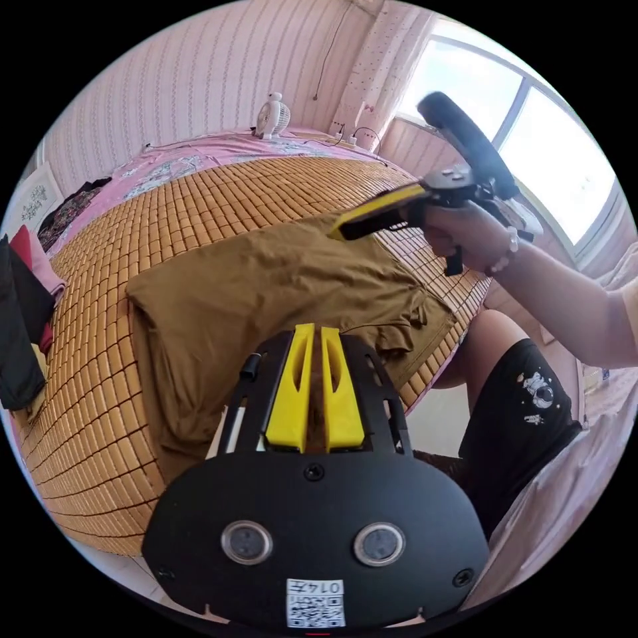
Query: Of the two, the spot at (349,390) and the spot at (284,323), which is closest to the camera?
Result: the spot at (349,390)
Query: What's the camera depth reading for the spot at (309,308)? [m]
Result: around 0.231 m
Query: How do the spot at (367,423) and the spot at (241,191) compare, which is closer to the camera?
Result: the spot at (367,423)
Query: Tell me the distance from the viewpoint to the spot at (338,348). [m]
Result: around 0.102 m
